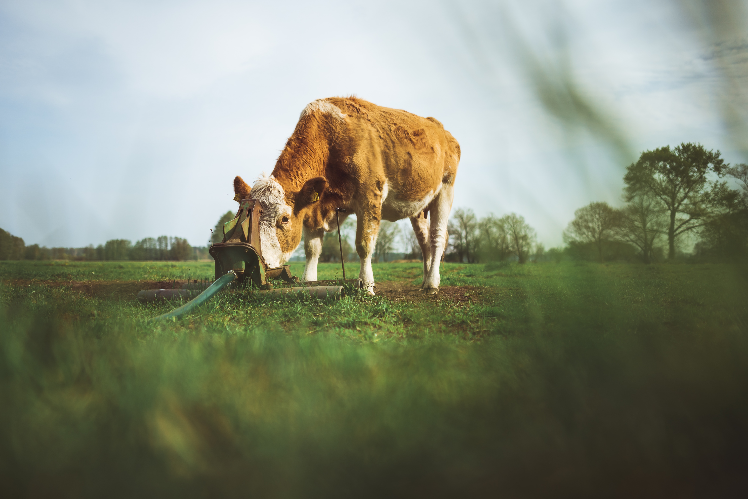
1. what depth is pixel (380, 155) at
324.2 centimetres
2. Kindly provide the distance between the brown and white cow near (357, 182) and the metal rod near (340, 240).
45.1 centimetres
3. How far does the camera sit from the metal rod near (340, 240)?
304.4 centimetres
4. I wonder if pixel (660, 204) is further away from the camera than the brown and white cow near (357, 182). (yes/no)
No
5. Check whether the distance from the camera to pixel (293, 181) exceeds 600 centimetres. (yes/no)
No
